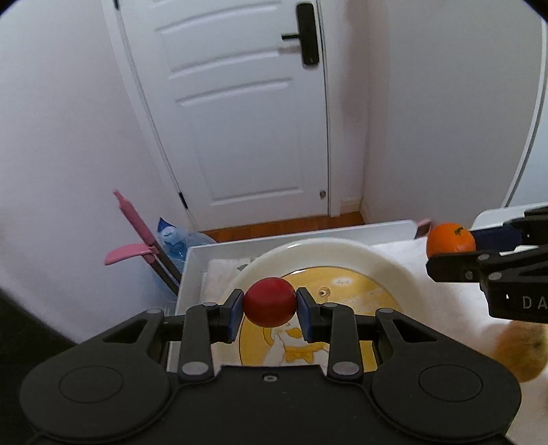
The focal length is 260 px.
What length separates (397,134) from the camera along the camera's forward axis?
2.526ft

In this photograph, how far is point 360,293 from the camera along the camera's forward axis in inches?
9.74

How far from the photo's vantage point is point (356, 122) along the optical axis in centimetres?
101.5

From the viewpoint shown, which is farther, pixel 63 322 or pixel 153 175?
pixel 153 175

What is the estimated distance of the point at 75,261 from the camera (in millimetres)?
544

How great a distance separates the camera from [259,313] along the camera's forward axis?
13.4 cm

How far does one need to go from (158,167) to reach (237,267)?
1.034 meters

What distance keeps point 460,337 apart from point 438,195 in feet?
1.754

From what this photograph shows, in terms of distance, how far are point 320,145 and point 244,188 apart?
43.3cm

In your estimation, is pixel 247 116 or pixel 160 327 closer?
pixel 160 327

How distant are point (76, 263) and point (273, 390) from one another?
0.731 meters

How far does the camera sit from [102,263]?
66.7 cm

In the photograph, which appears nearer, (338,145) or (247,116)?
(247,116)

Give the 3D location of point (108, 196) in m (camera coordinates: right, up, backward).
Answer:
(-0.551, 0.136, -0.731)

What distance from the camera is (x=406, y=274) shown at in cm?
22.3

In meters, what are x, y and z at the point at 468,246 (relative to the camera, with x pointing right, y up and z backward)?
(0.128, -0.006, -0.128)

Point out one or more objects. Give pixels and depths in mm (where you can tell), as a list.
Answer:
- yellowish fruit (522, 353)
- cream plate (343, 248): 263 mm
- mandarin (450, 239): 134 mm
- white door (240, 102): 940 mm
- white tray (301, 234): 273 mm
- small red round fruit (270, 301): 134 mm

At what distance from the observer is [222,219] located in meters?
1.398
